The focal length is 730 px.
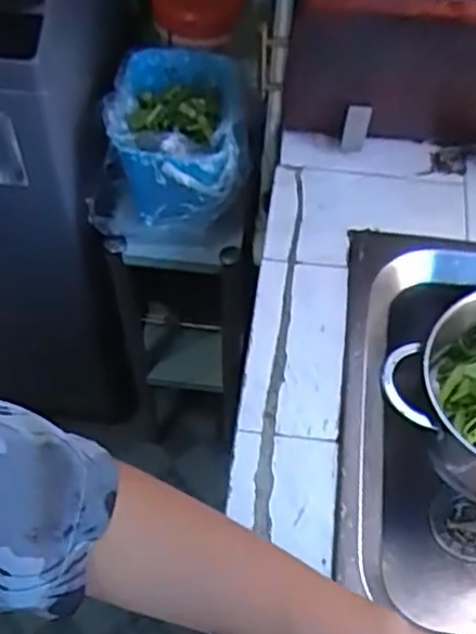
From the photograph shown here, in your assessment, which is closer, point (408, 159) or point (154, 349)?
point (408, 159)

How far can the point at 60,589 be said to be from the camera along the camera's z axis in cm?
32.5

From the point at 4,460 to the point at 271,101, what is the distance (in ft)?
2.213

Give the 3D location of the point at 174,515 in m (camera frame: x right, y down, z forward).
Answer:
(-0.032, 0.101, 0.354)

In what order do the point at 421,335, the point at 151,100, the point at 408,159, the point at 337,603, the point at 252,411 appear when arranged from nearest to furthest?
the point at 337,603
the point at 252,411
the point at 421,335
the point at 408,159
the point at 151,100

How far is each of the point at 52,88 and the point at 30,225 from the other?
0.646ft

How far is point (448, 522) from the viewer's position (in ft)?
2.901

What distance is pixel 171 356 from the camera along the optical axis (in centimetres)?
131.6

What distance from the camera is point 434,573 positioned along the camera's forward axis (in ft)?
2.757

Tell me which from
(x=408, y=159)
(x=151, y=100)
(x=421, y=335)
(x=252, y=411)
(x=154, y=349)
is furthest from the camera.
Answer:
(x=154, y=349)

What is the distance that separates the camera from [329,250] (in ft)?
2.788

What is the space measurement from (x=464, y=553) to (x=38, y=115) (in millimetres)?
733

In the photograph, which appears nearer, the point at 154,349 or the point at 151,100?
the point at 151,100

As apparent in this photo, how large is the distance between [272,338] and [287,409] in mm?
83

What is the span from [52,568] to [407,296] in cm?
60.5

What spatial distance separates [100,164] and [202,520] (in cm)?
75.5

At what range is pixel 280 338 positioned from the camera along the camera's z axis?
77.4cm

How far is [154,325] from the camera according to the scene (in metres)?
1.337

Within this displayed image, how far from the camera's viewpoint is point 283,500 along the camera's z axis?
0.662 m

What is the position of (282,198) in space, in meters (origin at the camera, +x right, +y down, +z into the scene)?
(0.053, -0.129, 0.903)

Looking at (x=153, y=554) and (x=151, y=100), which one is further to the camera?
(x=151, y=100)

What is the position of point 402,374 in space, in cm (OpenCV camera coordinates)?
(18.2, 6.8, 80.3)

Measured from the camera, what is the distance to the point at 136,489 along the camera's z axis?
35.5 cm
